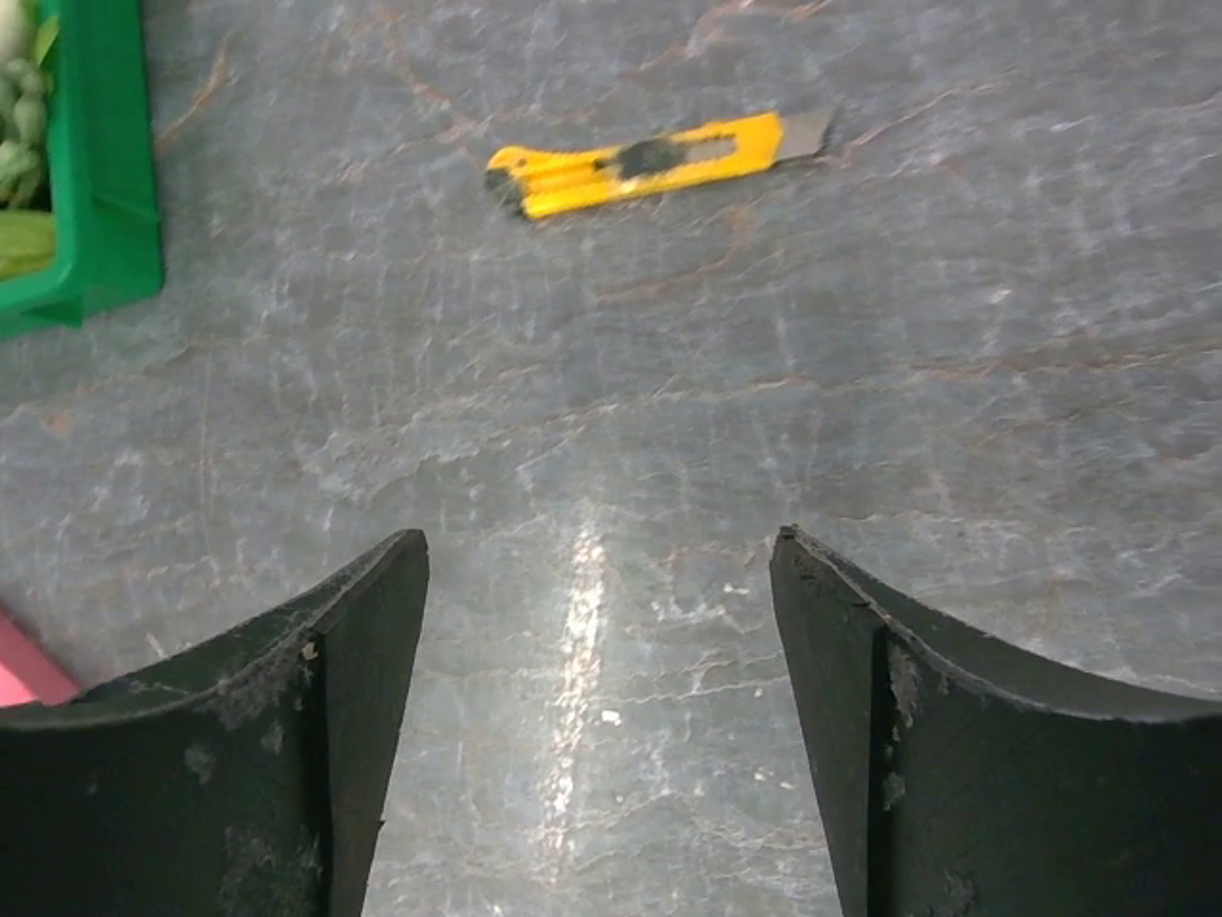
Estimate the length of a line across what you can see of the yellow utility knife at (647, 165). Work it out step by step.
Actual size ≈ 14.4 cm
Endpoints: (488, 187), (825, 141)
Size in the image = √((825 - 488)² + (187 - 141)²) = 340 px
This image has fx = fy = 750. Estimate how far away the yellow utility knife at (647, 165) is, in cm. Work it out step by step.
Distance = focal length × actual size / size in the image = 750 × 14.4 / 340 = 31.8 cm
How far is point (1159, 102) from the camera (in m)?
0.27
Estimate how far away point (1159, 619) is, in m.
0.26
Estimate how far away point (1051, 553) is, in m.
0.27
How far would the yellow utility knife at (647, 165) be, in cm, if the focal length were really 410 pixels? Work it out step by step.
Distance = focal length × actual size / size in the image = 410 × 14.4 / 340 = 17.4 cm
